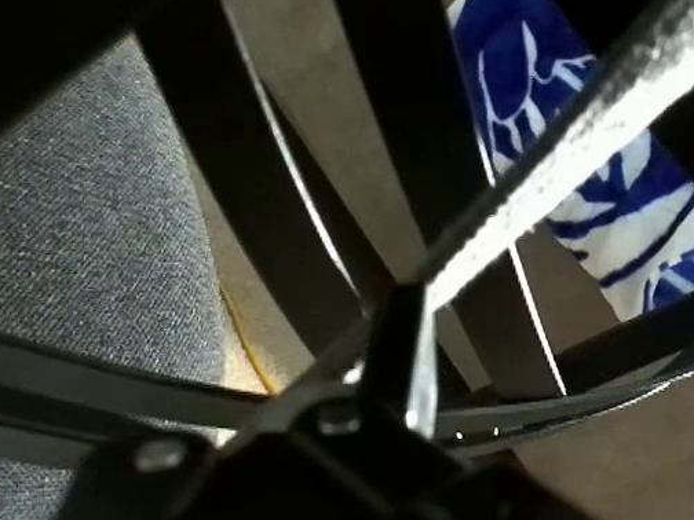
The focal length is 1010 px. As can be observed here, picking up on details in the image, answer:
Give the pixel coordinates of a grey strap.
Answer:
(643,73)

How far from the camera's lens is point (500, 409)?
0.32 m

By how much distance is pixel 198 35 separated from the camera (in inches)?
7.33

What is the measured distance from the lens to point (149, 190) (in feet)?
2.28

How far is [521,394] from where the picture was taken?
0.31m

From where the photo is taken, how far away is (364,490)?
0.345 feet

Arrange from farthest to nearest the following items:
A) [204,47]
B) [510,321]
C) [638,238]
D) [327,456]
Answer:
1. [638,238]
2. [510,321]
3. [204,47]
4. [327,456]

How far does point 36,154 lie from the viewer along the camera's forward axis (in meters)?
0.64

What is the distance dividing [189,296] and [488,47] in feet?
3.02

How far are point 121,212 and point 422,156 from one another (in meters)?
0.49

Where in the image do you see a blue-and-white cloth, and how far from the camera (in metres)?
(656, 230), 1.349 metres

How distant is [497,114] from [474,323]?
4.066ft

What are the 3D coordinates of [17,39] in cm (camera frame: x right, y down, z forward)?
(-5.1, -3.5, 17.0)

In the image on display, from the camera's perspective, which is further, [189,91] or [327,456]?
[189,91]

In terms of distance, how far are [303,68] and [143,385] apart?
1578 mm

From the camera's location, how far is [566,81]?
1.41 m

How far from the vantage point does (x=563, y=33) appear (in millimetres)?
1400

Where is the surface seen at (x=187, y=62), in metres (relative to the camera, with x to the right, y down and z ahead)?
(-0.028, -0.036, 0.191)

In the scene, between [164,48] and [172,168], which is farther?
[172,168]
